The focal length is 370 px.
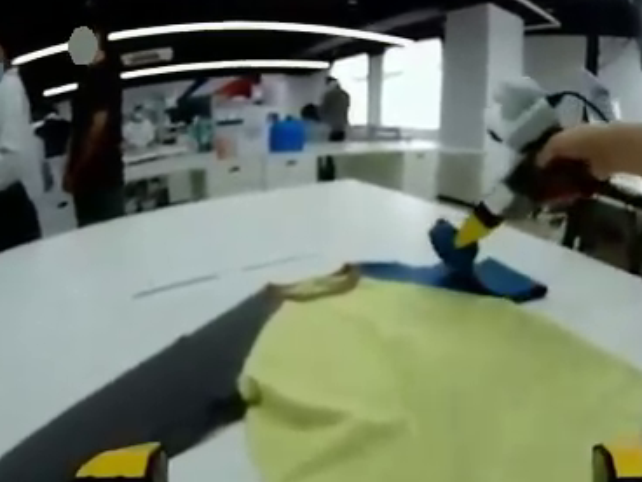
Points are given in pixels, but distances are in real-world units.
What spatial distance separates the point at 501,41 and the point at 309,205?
4.154 metres

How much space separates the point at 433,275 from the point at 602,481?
17.77 inches

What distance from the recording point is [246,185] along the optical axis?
2502mm

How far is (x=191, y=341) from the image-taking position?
0.369 metres

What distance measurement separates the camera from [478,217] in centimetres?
36.4

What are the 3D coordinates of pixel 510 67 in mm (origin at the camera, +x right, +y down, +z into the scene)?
(2191, -2234, 3777)

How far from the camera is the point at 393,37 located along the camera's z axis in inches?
197.57

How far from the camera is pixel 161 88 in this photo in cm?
517.4

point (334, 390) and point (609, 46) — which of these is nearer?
point (334, 390)

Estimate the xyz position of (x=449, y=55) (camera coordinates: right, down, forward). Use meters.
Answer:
(1.505, -2.420, 4.095)

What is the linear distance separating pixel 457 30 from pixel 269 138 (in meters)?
3.010

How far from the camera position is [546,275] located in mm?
499

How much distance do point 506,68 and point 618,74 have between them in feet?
4.726

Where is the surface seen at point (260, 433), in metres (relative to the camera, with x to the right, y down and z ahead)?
(-0.049, 0.139, 0.244)

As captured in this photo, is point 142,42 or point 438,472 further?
point 142,42

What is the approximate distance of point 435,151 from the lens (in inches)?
126.84

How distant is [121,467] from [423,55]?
5.760 m

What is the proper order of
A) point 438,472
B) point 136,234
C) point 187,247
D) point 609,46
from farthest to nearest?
1. point 609,46
2. point 136,234
3. point 187,247
4. point 438,472

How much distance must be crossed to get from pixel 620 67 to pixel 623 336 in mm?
4710

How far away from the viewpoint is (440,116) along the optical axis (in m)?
4.414

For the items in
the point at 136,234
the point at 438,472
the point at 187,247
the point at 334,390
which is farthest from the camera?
the point at 136,234

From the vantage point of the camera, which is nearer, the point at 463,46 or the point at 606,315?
the point at 606,315

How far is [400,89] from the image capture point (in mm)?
5315
